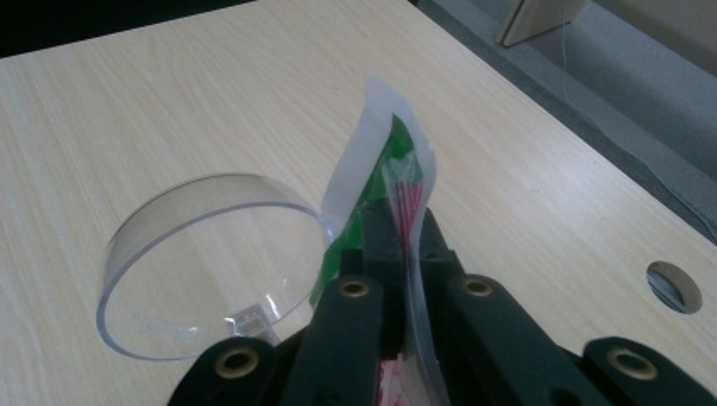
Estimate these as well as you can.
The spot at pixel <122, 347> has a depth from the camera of 11.5 cm.
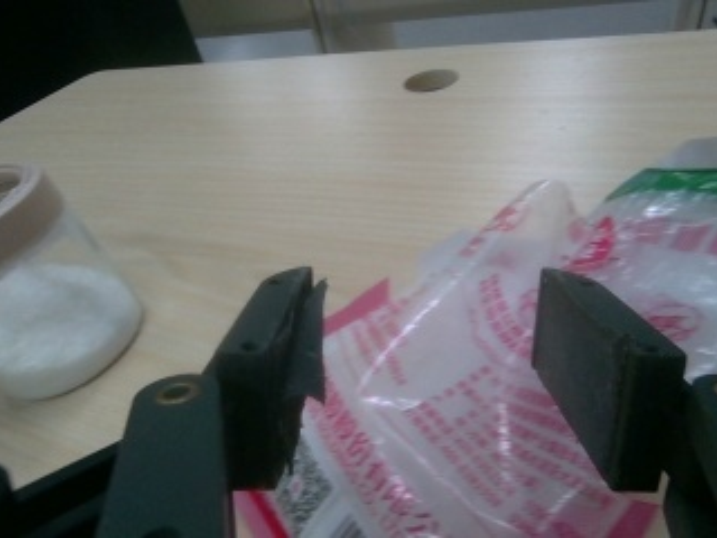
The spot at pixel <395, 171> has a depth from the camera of 33.5 cm.
